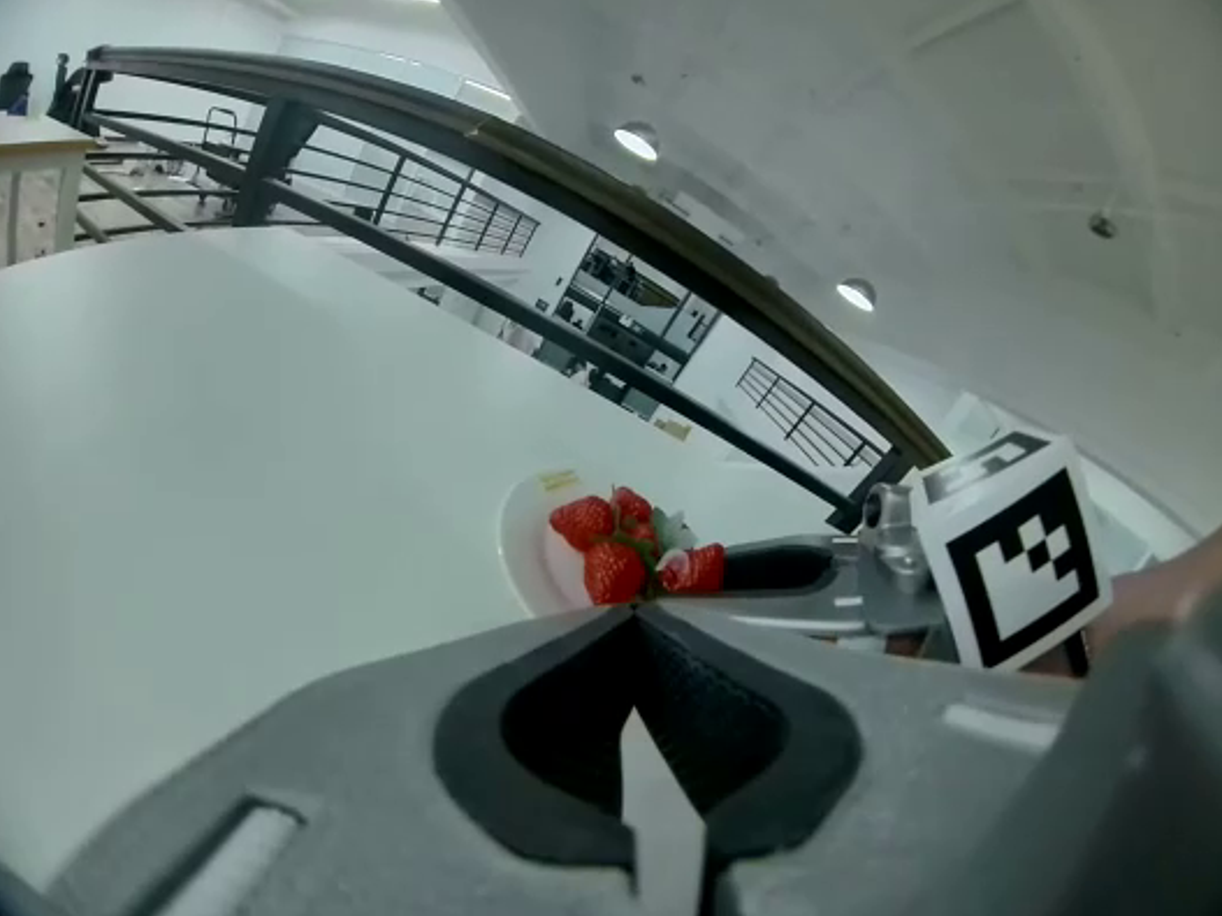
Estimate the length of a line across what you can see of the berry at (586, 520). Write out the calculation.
Actual size ~ 3.2 cm
Edge pixels: (560, 534), (610, 509)
Apparent size = sqrt((610 - 560)**2 + (534 - 509)**2) = 56 px
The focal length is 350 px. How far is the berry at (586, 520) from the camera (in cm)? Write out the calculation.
Distance = focal length * actual size / apparent size = 350 * 3.2 / 56 = 20.0 cm
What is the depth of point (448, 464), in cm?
21.0
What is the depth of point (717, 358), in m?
8.32
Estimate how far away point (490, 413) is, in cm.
28.3
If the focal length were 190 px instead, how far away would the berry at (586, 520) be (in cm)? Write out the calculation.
Distance = focal length * actual size / apparent size = 190 * 3.2 / 56 = 10.9 cm
